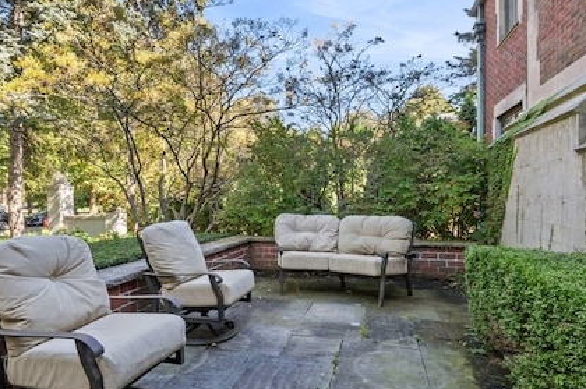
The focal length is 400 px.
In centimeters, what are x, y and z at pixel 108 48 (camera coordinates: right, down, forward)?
(-249, -196, 525)

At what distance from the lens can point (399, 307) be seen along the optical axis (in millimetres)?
4268

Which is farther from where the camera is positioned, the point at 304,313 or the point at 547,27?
the point at 547,27

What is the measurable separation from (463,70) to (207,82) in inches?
225

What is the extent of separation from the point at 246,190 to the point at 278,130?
3.36ft

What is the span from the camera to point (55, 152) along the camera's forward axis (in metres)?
10.2

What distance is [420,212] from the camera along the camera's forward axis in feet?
19.0

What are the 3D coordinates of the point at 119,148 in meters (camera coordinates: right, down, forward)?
(-2.73, -0.72, 6.13)

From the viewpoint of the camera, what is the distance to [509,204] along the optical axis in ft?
15.9

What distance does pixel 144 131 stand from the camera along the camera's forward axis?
6017mm

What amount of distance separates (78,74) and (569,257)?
565 centimetres

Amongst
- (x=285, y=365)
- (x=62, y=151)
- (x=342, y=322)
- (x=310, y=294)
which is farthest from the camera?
(x=62, y=151)

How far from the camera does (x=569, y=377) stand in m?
1.73

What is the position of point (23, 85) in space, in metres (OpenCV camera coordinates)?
(-5.51, -2.22, 7.83)

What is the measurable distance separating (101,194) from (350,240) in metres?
10.1

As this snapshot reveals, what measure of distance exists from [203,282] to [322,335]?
3.59ft

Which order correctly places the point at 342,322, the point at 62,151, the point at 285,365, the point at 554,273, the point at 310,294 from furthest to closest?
the point at 62,151 → the point at 310,294 → the point at 342,322 → the point at 285,365 → the point at 554,273

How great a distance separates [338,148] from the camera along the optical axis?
19.9ft

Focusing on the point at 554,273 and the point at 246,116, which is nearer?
the point at 554,273

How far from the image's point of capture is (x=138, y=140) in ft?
20.3

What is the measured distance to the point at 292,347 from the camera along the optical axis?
10.1 feet

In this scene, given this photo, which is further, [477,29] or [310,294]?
[477,29]

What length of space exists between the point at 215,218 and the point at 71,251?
410 centimetres
